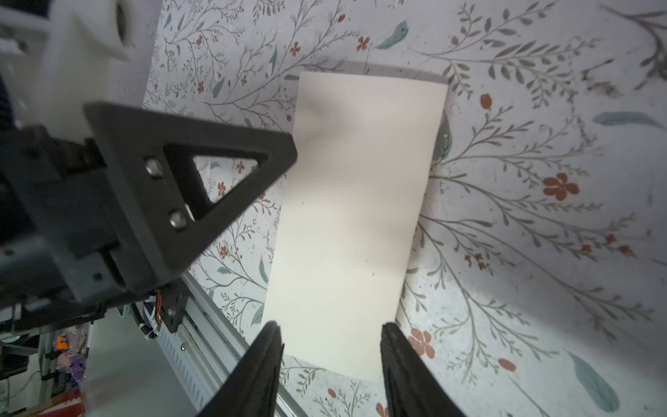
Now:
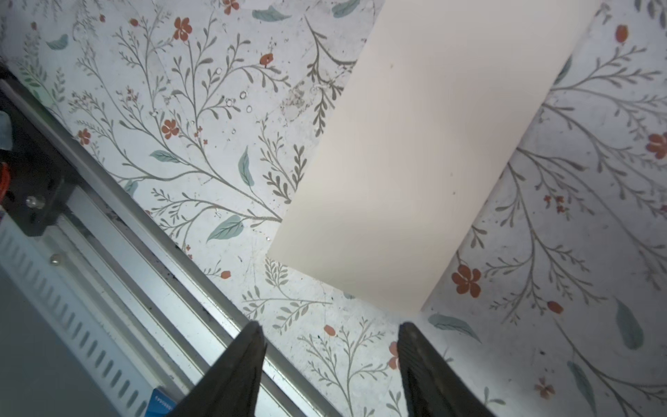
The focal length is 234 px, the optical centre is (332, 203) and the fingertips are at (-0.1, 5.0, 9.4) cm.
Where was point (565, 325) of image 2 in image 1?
[523, 384]
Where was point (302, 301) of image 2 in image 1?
[310, 368]
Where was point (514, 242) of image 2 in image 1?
[450, 302]
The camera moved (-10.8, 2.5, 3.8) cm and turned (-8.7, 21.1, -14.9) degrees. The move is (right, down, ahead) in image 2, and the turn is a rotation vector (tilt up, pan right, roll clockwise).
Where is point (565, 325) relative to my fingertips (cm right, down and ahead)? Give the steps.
Same point in image 1: (523, 384)
Lens distortion: small
Corrected for the turn = (523, 384) rotated by (8.7, -21.1, 14.9) degrees = (365, 334)
Shift in x = 365 - 565 = -200 px
Pixels from centre = 365 - 332 = 33 px
Depth = (focal length * move right - pixels from centre * move ahead) / shift = (234 * (-10.8) - 33 * 3.8) / (-200) = (-2527.2 - 125.4) / (-200) = -2652.6 / (-200) = 13.3 cm
Right of the camera ≈ 13.4 cm
Down from the camera ≈ 6.6 cm
From the fingertips = (right, down, depth) - fingertips = (13.4, 6.6, 13.3) - (-0.1, 5.0, 9.4) = (13.5, 1.6, 3.9) cm
If I closed now, would that point be between the fingertips? no
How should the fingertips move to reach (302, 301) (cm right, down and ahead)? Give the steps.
Same point in image 1: (310, 368)
Lens distortion: small
Corrected for the turn = (310, 368) rotated by (8.7, -21.1, 14.9) degrees = (181, 315)
Shift in x = 181 - 302 = -121 px
Pixels from centre = 181 - 332 = -151 px
Depth = (focal length * move right - pixels from centre * move ahead) / shift = (234 * (-10.8) - (-151) * 3.8) / (-121) = (-2527.2 - (-573.8)) / (-121) = -1953.4 / (-121) = 16.1 cm
Right of the camera ≈ -2.1 cm
Down from the camera ≈ 6.4 cm
From the fingertips = (right, down, depth) - fingertips = (-2.1, 6.4, 16.1) - (-0.1, 5.0, 9.4) = (-2.0, 1.4, 6.7) cm
If I closed now, would that point be between the fingertips? no
